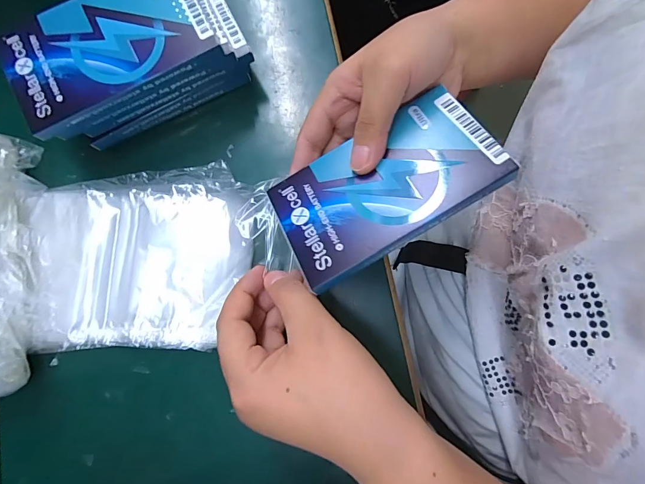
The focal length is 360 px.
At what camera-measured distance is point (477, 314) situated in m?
0.281

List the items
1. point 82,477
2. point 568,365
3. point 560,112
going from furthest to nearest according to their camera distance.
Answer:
point 82,477 → point 560,112 → point 568,365

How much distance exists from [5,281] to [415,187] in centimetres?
27.8

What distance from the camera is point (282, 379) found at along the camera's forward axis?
186mm

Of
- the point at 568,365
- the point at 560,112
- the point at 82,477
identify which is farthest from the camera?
the point at 82,477

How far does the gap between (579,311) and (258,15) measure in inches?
12.65

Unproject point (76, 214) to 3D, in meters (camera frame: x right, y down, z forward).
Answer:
(-0.184, -0.022, 0.282)

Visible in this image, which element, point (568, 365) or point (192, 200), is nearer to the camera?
point (568, 365)

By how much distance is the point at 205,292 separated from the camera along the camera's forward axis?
0.265 m

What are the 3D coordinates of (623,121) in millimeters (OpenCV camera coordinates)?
(145, -58, 162)

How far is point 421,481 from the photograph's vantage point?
174 millimetres

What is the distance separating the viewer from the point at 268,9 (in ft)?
0.994

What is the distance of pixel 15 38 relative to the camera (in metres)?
0.239

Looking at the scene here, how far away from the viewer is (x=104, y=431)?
0.273 metres

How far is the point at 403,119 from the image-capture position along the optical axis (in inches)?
8.74

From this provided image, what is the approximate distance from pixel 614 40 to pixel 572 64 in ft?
0.077

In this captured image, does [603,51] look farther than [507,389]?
No

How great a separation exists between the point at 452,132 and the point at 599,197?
0.083 meters

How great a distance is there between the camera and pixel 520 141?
24.0 cm

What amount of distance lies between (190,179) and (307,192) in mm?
107

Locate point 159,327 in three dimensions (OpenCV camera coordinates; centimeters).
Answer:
(-11.5, 5.9, 26.9)

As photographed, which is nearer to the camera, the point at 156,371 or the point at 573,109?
the point at 573,109
